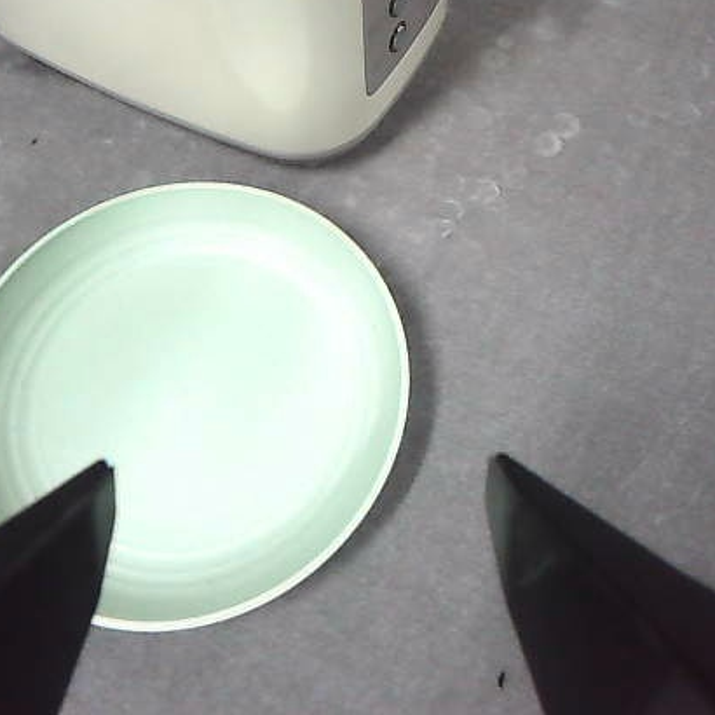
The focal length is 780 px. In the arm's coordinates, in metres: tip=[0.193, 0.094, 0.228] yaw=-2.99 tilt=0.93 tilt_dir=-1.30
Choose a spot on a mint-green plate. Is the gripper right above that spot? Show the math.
Mint-green plate: at (194, 335)
Where the gripper would land: (378, 658)
Gap right in the picture: about -0.080 m
Gap up in the picture: about 0.135 m
Picture right, in the arm's axes = (cos(yaw), sin(yaw)) = (cos(-2.99), sin(-2.99)) = (-0.989, -0.151)
Picture up, in the arm's axes = (-sin(yaw), cos(yaw)) = (0.151, -0.989)
Move = gap right * picture right + gap up * picture up = -0.080 * (-0.989, -0.151) + 0.135 * (0.151, -0.989) = (0.100, -0.121) m
Goal = tip + move = (0.193, 0.094) + (0.100, -0.121) = (0.293, -0.027) m
Length of the move = sqrt(0.100^2 + (-0.121)^2) = 0.157 m
Lined up (within 0.02 m)? 0.157 >= 0.02, so no
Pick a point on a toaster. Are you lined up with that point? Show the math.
Toaster: at (264, 13)
Where the gripper would land: (378, 658)
Gap right in the picture: about -0.029 m
Gap up in the picture: about 0.215 m
Picture right, in the arm's axes = (cos(yaw), sin(yaw)) = (cos(-2.99), sin(-2.99)) = (-0.989, -0.151)
Picture up, in the arm's axes = (-sin(yaw), cos(yaw)) = (0.151, -0.989)
Move = gap right * picture right + gap up * picture up = -0.029 * (-0.989, -0.151) + 0.215 * (0.151, -0.989) = (0.061, -0.208) m
Goal = tip + move = (0.193, 0.094) + (0.061, -0.208) = (0.254, -0.114) m
Length of the move = sqrt(0.061^2 + (-0.208)^2) = 0.217 m
Lined up (within 0.02 m)? 0.217 >= 0.02, so no
